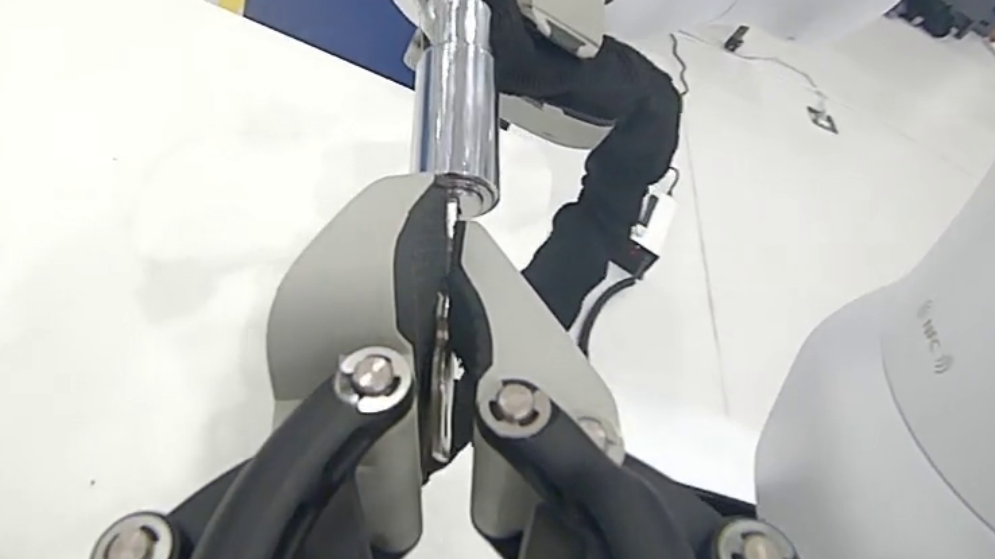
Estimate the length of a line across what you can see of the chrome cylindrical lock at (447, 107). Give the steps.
True span ≈ 1.9 cm
Endpoints: (414, 107), (498, 107)
Apparent span = 498 - 414 = 84 px
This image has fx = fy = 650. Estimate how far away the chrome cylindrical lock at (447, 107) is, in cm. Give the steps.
Depth = focal length × true span / apparent span = 650 × 1.9 / 84 = 14.7 cm
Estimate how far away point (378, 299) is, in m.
0.102
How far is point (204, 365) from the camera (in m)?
0.391
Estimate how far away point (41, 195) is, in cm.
42.6
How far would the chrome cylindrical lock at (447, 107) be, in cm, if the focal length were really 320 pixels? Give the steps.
Depth = focal length × true span / apparent span = 320 × 1.9 / 84 = 7.2 cm
